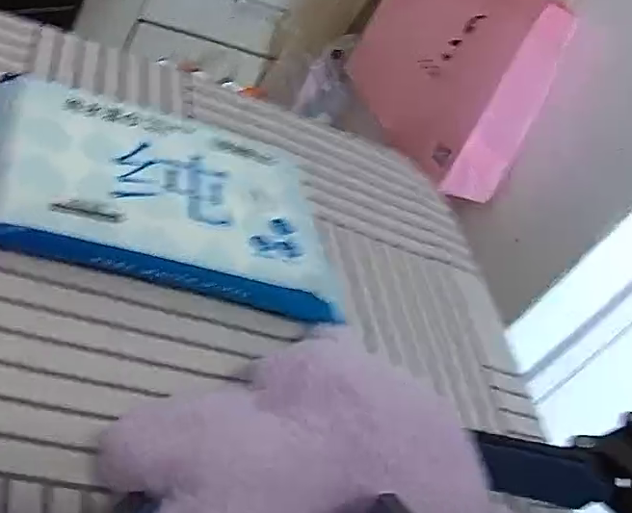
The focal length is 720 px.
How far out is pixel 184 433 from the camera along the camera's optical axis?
0.502ft

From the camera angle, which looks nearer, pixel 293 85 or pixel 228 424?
pixel 228 424

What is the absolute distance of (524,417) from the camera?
0.956 feet

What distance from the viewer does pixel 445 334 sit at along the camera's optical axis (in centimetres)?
29.8

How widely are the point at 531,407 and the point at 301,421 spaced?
0.556 feet

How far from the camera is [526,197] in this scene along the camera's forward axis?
0.81 meters

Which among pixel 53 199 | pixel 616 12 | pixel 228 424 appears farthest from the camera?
pixel 616 12

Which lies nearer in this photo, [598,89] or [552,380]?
[598,89]

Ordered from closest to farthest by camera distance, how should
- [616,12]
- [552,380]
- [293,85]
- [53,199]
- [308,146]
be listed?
[53,199]
[308,146]
[616,12]
[552,380]
[293,85]

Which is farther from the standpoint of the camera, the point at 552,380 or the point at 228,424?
the point at 552,380

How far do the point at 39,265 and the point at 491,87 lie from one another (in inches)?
26.44

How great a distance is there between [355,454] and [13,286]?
0.11 meters

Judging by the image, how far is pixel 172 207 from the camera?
22.8 cm

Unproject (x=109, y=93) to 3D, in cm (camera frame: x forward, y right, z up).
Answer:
(28.1, -8.3, 6.8)

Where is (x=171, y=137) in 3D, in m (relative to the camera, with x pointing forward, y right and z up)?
(0.257, -0.052, 0.044)

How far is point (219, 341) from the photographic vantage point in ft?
0.72

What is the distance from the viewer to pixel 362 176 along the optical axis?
0.35 m

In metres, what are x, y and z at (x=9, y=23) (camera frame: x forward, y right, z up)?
(0.279, -0.129, 0.104)

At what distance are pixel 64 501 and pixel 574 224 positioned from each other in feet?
2.25

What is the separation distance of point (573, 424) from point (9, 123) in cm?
91.4

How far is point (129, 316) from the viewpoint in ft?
0.68

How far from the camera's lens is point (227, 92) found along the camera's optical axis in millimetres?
334

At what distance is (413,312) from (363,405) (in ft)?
0.43
